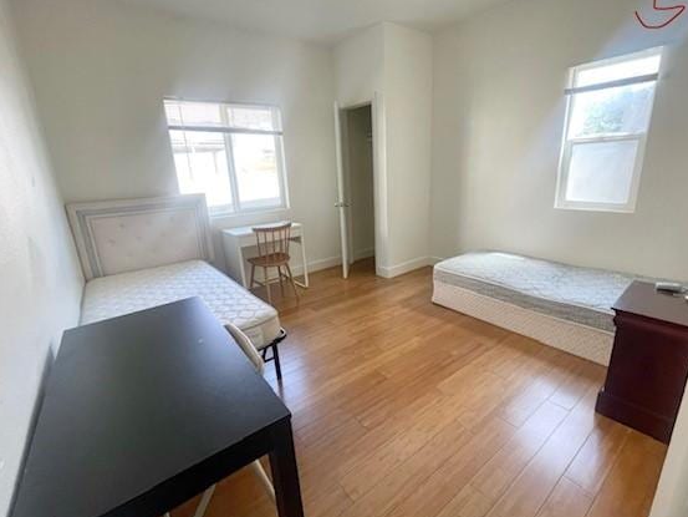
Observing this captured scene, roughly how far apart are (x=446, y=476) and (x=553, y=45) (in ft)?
11.1

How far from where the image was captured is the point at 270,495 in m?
1.35

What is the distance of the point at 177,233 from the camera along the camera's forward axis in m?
3.19

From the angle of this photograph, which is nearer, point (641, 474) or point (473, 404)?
point (641, 474)

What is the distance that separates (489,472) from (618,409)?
0.82 metres

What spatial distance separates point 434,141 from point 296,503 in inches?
151

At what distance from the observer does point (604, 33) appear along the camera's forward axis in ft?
7.83

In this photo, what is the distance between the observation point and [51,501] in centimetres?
66

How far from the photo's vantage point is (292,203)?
3.96 m

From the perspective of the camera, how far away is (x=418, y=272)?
4015 millimetres

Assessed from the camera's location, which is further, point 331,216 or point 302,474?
point 331,216

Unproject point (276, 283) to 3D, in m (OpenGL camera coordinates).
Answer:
(-0.82, -0.31, -3.95)

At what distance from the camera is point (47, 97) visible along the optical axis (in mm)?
2561

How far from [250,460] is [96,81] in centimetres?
330

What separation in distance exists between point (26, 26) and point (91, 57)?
38cm

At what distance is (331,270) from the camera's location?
4.27m

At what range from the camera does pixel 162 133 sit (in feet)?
10.00

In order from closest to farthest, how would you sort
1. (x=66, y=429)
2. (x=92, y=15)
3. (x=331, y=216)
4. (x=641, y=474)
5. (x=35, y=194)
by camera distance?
1. (x=66, y=429)
2. (x=641, y=474)
3. (x=35, y=194)
4. (x=92, y=15)
5. (x=331, y=216)

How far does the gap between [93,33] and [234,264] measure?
7.31ft

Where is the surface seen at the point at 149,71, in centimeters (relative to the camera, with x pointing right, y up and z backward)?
(-173, 167, -289)

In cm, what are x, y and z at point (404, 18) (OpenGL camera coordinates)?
(62, 240, -312)

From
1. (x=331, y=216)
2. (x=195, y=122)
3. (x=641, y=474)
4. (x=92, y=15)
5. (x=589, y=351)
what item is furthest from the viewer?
(x=331, y=216)
